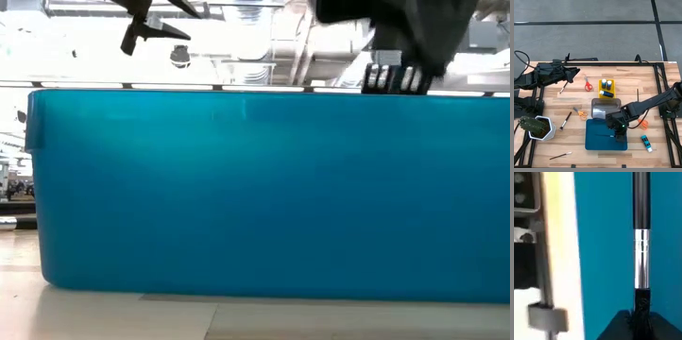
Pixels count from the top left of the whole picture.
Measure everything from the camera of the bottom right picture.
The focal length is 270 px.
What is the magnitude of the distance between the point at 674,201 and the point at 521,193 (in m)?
0.143

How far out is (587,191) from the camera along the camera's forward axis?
0.202 meters

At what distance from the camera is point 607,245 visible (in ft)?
0.702

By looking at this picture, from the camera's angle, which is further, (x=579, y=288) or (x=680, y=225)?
(x=579, y=288)

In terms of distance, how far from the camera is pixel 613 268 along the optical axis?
21.8 cm

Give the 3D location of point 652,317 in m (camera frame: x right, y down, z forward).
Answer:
(0.020, 0.022, 0.095)

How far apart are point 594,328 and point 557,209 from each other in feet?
0.440

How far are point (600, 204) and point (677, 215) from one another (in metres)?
0.060

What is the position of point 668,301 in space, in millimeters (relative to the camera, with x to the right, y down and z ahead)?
(58, 38, 214)

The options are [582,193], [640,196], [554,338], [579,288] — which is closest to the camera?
[640,196]

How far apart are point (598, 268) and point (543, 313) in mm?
122

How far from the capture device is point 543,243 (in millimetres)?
294

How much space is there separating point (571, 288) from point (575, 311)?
0.96 inches

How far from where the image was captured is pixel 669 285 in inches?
8.39

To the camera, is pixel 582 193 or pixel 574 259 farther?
pixel 574 259

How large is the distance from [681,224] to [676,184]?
30 millimetres

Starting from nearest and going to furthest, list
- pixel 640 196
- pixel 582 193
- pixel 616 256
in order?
1. pixel 640 196
2. pixel 582 193
3. pixel 616 256

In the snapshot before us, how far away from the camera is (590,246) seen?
200 millimetres

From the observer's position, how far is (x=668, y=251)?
0.212 meters

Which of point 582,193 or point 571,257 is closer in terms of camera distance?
point 582,193

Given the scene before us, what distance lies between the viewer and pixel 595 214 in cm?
20.7

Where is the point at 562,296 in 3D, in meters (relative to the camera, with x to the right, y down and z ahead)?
(-0.038, 0.043, 0.285)

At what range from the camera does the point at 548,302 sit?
11.71 inches
